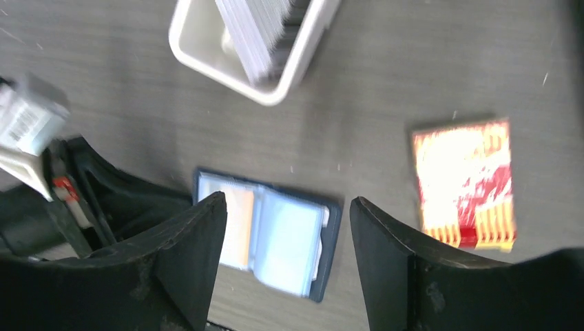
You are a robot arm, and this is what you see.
> gripper to the small orange-striped pack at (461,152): go left or go right?
right
> Give the along-axis distance from the fingertip plane to the small orange-striped pack. A rough figure will do.
0.07 metres
